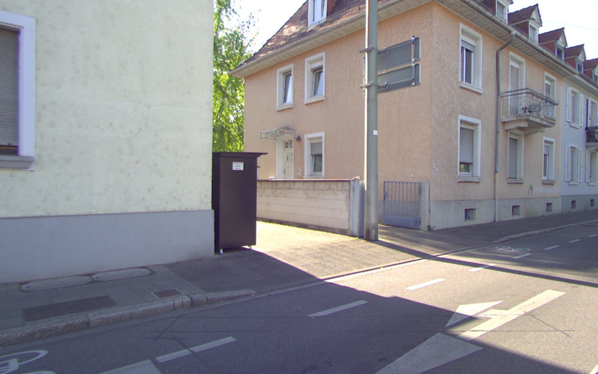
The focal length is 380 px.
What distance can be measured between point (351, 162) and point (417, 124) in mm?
3167

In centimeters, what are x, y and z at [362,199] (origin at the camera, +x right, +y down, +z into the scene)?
(166, 31, 989)

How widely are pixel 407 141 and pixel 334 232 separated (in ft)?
15.0

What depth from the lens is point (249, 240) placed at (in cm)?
783

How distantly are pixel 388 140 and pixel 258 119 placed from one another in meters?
8.70

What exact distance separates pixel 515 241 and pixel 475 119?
515cm

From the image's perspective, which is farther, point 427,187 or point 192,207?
point 427,187

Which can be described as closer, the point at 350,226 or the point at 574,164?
the point at 350,226

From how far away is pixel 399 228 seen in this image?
457 inches

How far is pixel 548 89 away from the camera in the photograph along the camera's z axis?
18.6 metres

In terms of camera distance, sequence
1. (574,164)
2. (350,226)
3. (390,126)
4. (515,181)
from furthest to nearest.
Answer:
(574,164) > (515,181) > (390,126) > (350,226)

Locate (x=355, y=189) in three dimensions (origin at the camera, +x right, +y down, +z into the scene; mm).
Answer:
(1500, 77, 9983)

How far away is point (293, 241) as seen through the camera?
8.98 m

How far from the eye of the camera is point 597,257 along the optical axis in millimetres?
8094

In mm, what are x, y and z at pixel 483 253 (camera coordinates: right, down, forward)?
(4196, 1455, 8491)

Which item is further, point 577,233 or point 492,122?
point 492,122

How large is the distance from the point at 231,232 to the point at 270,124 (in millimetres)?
12139

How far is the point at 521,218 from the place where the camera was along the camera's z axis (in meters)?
15.5

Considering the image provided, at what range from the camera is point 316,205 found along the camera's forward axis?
11.2m

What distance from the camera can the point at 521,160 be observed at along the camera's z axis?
16828 mm

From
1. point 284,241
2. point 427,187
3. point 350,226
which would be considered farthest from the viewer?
point 427,187

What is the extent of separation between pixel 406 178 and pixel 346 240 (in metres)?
4.65

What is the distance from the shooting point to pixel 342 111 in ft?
49.6
